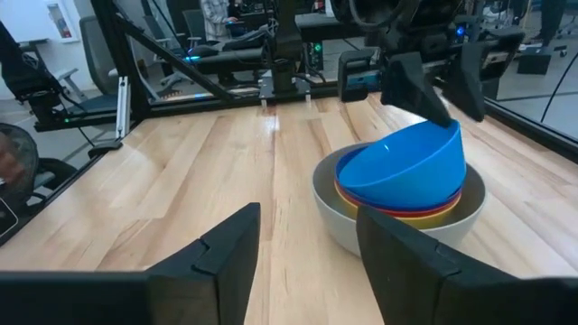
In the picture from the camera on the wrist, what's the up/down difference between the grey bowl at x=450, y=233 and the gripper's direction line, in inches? Down 2.9 inches
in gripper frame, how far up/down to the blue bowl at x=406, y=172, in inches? Down 1.1 inches
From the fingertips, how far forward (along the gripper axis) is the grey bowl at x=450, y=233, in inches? Roughly 3.9 inches
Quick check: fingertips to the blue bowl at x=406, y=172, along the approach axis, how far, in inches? Roughly 4.5 inches
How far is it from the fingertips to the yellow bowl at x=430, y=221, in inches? Roughly 6.6 inches
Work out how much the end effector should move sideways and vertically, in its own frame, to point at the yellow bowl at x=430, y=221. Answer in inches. Right 4.1 inches, down 2.7 inches
